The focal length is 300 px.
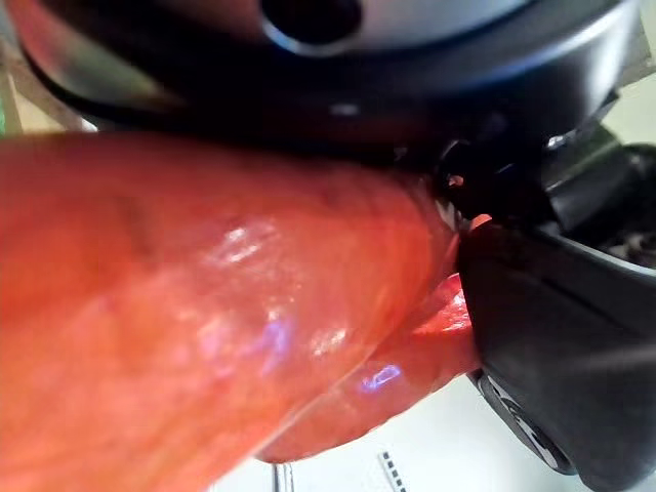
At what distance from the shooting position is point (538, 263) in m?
0.058

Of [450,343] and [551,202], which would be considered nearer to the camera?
[551,202]

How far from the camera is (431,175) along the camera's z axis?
67 mm

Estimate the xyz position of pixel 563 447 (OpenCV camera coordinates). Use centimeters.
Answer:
(5.2, 4.3, 7.2)

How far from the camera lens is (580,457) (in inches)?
2.70

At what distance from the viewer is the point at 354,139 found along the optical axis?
5.4cm

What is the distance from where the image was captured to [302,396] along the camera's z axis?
0.061 m

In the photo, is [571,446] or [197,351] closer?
[197,351]

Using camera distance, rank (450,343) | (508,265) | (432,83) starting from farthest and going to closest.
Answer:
(450,343) > (508,265) > (432,83)

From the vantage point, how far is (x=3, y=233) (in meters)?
0.039

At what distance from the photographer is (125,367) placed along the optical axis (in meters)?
0.042

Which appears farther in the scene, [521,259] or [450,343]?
[450,343]

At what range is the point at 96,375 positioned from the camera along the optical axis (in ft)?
0.134

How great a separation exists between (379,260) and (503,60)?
0.037 m

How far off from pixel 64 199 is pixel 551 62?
0.228 feet

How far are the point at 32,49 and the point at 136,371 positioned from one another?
5.1cm

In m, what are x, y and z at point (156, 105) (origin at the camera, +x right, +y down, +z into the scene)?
(-0.030, -0.026, 0.050)

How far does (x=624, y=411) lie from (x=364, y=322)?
4.9cm

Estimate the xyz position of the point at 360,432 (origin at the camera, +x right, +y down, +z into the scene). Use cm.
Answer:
(0.5, 4.5, 8.2)

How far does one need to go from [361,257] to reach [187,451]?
44 millimetres

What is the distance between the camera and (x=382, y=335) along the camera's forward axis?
0.230 ft

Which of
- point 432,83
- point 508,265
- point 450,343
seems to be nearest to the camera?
point 432,83

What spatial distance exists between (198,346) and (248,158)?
0.033 metres
